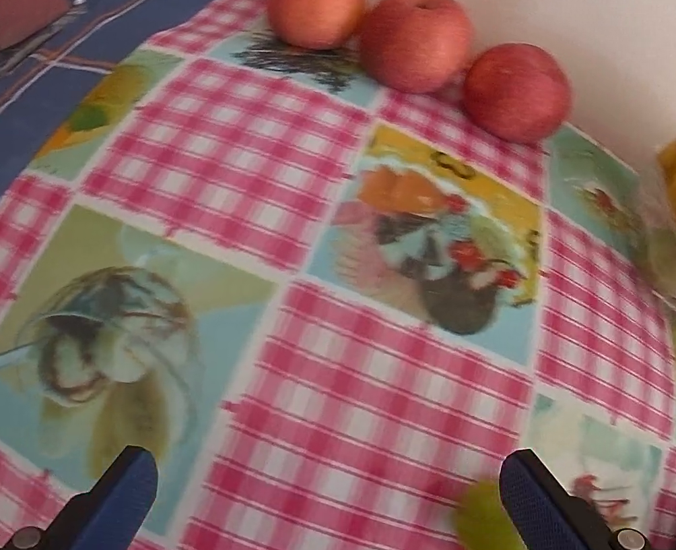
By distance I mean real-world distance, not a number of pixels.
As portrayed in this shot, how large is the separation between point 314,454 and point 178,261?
0.327 feet

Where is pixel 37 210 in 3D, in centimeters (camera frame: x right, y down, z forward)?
(-15.2, -3.8, 16.9)

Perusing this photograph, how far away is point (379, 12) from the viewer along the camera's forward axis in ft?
0.76

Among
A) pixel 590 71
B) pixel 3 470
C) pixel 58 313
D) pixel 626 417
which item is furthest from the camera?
pixel 590 71

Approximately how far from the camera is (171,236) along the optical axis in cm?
17.6

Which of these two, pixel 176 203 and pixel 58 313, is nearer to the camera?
pixel 58 313

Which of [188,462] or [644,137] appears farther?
[644,137]

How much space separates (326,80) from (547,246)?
171 millimetres

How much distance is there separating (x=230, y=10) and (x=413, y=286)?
0.28 meters

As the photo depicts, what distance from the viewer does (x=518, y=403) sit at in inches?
6.82

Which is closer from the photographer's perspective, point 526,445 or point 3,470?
point 3,470

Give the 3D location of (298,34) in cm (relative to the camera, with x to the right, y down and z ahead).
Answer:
(-2.5, -16.7, 25.0)

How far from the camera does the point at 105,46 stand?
0.24 meters

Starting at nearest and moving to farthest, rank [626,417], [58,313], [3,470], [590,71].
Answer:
[3,470], [58,313], [626,417], [590,71]

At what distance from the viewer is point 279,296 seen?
17.3 cm

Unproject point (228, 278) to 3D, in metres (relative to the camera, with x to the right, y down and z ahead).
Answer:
(-0.047, 0.001, 0.173)

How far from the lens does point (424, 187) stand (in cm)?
21.7

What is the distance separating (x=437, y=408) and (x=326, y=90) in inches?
7.65

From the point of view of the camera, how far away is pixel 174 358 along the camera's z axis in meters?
0.15

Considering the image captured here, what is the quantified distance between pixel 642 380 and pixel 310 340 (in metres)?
0.20

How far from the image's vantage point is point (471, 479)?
0.15 meters

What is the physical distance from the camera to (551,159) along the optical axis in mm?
276

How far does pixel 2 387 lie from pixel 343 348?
15.3cm
